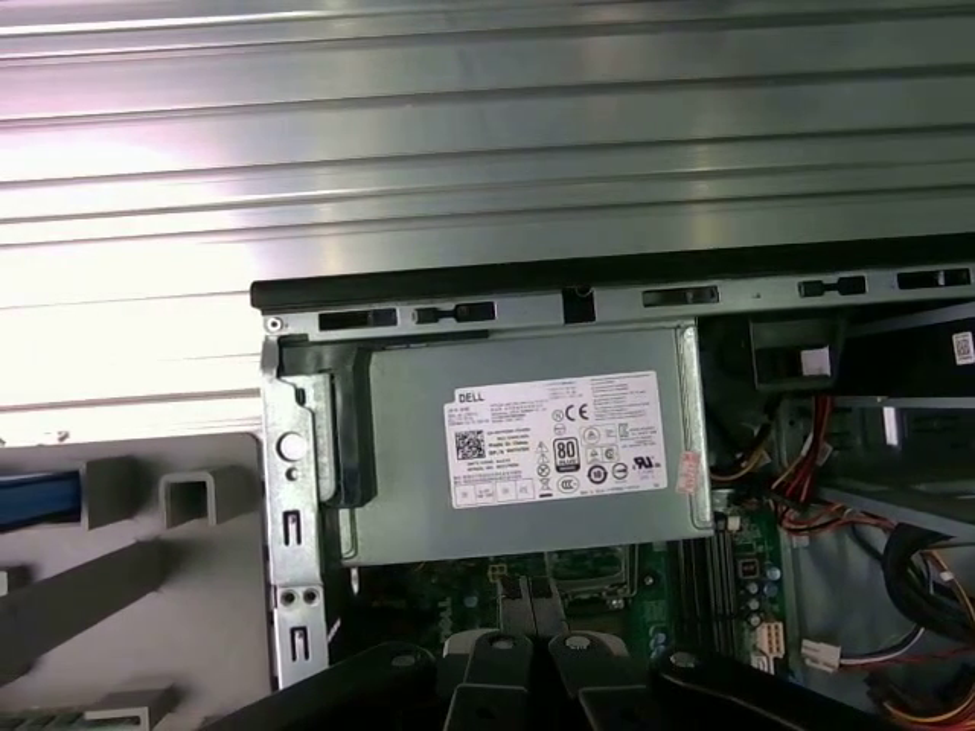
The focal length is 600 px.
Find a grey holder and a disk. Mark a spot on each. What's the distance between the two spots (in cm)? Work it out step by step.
Grey holder: at (95, 591), depth: about 29.9 cm
Disk: at (35, 498), depth: about 29.7 cm
Offset across the image: about 5.5 cm
Depth offset = 29.9 - 29.7 = 0.2 cm
Straight-line distance = sqrt(offset across the image^2 + depth offset^2) = sqrt(5.5^2 + 0.2^2) = 5.5 cm
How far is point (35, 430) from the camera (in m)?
0.372
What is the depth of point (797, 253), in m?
0.211
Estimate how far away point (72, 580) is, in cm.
28.5
